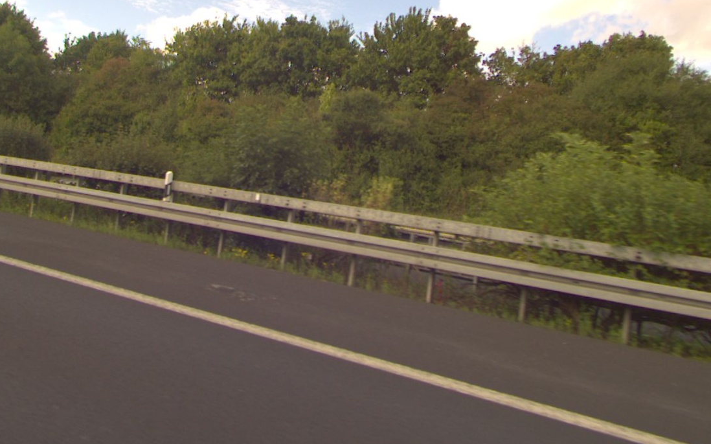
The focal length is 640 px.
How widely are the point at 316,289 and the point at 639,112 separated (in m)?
28.7

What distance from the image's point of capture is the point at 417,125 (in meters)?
34.1

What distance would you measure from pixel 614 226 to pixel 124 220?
901cm

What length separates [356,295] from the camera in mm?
8864

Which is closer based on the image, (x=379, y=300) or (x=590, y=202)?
(x=379, y=300)

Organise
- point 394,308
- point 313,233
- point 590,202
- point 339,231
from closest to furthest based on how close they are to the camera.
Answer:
point 394,308 → point 590,202 → point 313,233 → point 339,231

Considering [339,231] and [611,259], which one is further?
[339,231]

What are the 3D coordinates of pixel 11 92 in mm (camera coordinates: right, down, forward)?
(-25414, -9174, 44167)

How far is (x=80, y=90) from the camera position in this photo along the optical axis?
4674 centimetres

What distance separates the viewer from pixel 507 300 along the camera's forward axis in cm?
1065

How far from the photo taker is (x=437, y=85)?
3909 centimetres

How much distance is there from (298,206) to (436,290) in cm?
262

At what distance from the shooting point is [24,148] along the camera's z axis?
51.5 feet

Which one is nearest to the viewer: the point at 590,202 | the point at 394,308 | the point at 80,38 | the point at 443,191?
the point at 394,308

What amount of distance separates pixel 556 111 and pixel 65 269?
3035cm

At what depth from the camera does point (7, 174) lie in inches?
624

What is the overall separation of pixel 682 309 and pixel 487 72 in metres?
39.7

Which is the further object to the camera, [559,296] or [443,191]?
[443,191]

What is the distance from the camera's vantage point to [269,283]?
8862mm

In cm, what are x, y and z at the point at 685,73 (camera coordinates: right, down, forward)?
(1698, -750, 3509)

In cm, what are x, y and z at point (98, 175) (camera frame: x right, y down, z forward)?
(-538, -92, 1285)

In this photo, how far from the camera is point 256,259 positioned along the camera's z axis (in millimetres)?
11321

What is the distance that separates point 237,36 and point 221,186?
37.4m
